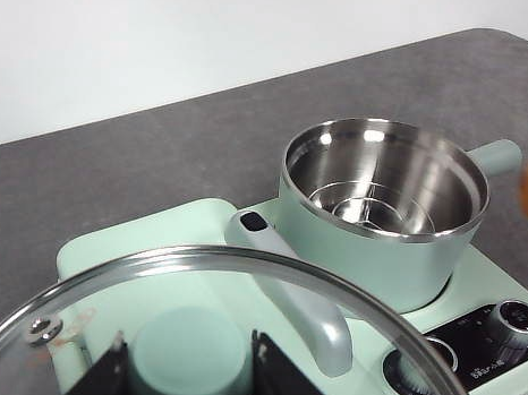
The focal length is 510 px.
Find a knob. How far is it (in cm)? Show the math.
Pixel: (513, 324)
Endpoints: (501, 345), (526, 303)
Apparent size = √((526 - 501)² + (345 - 303)²) = 49 px
True size ≈ 3.9 cm
Depth = focal length · true size / apparent size = 510 · 3.9 / 49 = 40.6 cm
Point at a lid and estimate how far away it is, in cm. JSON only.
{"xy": [213, 349], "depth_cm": 11.6}
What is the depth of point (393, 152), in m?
0.460
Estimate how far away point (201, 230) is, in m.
0.440
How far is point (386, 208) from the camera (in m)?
0.468
